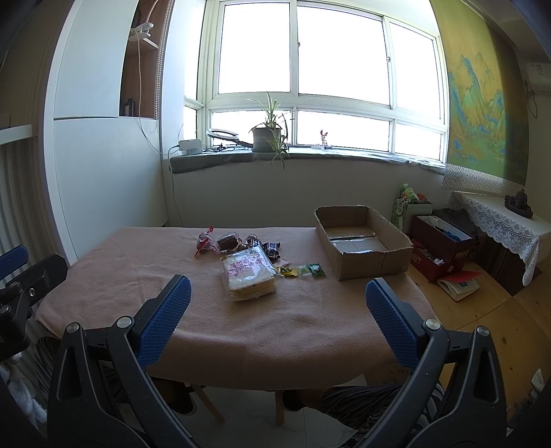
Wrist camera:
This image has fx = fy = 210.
<question>Depth to the pink cloth seen at <138, 276>, please.</question>
<answer>Approx. 36.2 centimeters</answer>
<question>Which sits further from the lens, the empty cardboard box seen at <362, 241> or the wrapped sandwich pack seen at <249, 276>?</question>
<answer>The empty cardboard box</answer>
<question>Can you tell how far point <371, 139> is from the camera?</question>
<answer>Approx. 163.1 centimeters</answer>
<question>Could you check if the brown cake seen at <229, 242> is closer to the camera than 70 centimeters?</question>
<answer>Yes</answer>
<question>what is distance of point <441, 183> to the camera</question>
<answer>Approx. 95.9 centimeters</answer>
<question>How far off is point <358, 144> from whoever took this picture?</question>
<answer>Approx. 164.4 centimeters</answer>
<question>how far between the pink cloth seen at <138, 276> and point <174, 91></question>
<answer>Approx. 101.1 centimeters</answer>
<question>Checking: how far is point <142, 181> from my camera right now?</question>
<answer>Approx. 75.4 centimeters</answer>
